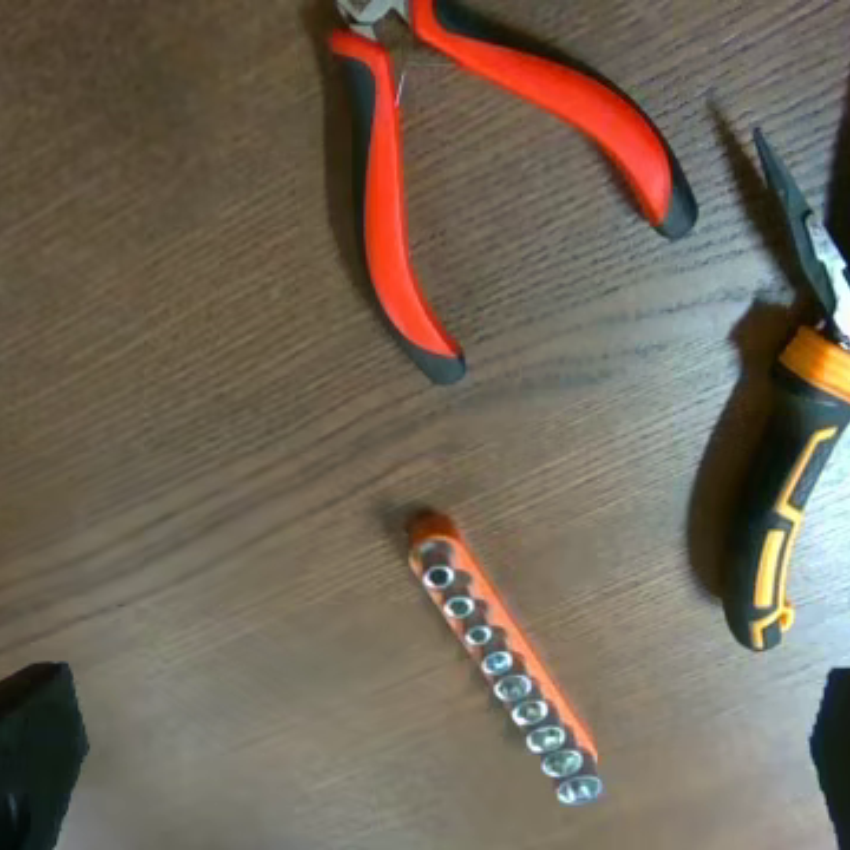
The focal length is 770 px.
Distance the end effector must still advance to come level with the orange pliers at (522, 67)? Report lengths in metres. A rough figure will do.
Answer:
~0.10 m.
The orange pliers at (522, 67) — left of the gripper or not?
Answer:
Nope.
